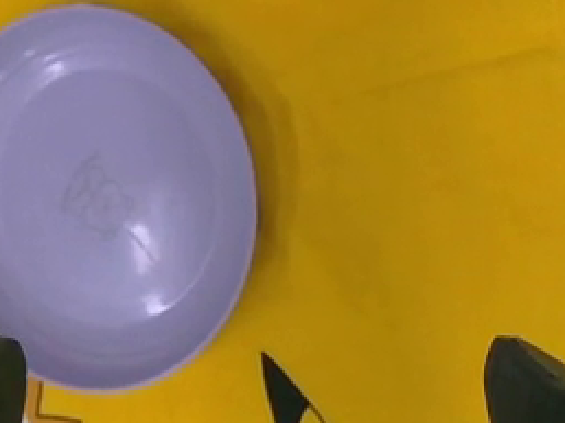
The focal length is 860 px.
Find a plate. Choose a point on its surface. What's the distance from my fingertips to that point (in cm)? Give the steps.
Where the fingertips would meet: pixel (252, 348), depth ≈ 14.9 cm
Plate: pixel (90, 167), depth ≈ 46.0 cm
Ahead = object depth - fingertip depth = 46.0 - 14.9 = 31.1 cm
Right of the fingertips ≈ -9.4 cm
Down from the fingertips ≈ -5.4 cm
Total distance = √(ahead² + right² + down²) = √(31.1² + (-9.4)² + (-5.4)²) = 32.9 cm
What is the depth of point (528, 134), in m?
0.382
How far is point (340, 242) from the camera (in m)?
0.418
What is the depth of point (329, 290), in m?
0.423
